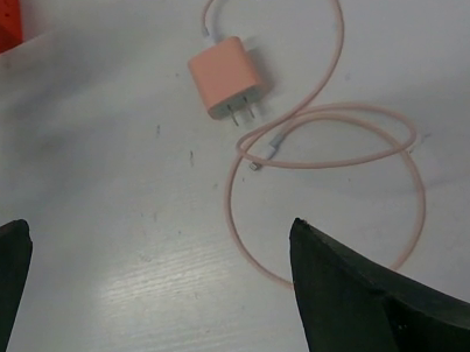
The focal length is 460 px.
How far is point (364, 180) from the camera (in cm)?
29.2
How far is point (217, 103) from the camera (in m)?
0.315
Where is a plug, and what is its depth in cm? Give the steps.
Pixel: (228, 79)
Edges: (210, 46), (241, 109)
Apparent size = sqrt((241 - 210)^2 + (109 - 46)^2) = 70 px
True size ≈ 4.9 cm
Depth = focal length * true size / apparent size = 460 * 4.9 / 70 = 32.2 cm
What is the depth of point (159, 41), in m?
0.375
